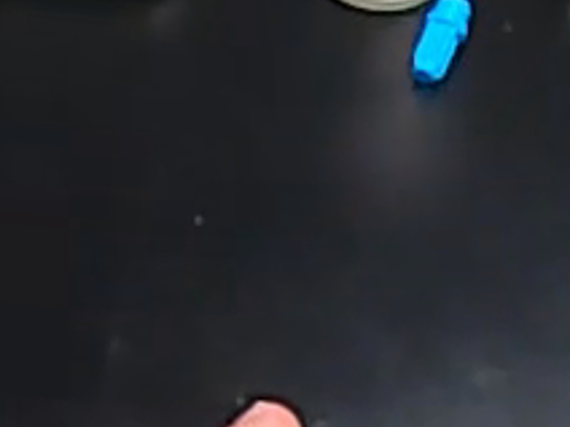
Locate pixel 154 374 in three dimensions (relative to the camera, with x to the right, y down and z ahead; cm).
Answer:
(-2.3, 2.8, 29.5)

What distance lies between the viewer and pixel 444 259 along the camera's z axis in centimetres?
30.7

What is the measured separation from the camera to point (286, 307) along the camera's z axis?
0.30 metres

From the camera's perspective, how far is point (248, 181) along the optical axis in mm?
324

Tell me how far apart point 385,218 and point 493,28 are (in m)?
0.06

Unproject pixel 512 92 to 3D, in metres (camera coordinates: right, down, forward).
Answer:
(0.046, -0.024, 0.333)

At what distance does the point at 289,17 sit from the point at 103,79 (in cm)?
4.0

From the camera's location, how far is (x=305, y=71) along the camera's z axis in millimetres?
341

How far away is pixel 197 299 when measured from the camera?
30.6 cm

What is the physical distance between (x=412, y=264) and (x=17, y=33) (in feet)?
0.33

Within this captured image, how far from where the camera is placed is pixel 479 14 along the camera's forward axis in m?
0.35

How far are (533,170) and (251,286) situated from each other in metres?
0.06

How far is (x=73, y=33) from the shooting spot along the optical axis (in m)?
0.35

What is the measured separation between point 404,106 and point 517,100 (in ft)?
0.07

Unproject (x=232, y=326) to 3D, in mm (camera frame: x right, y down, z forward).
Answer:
(-9, 20, 301)

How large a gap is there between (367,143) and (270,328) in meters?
0.05

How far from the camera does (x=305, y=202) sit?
12.55 inches

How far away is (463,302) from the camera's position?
300 millimetres
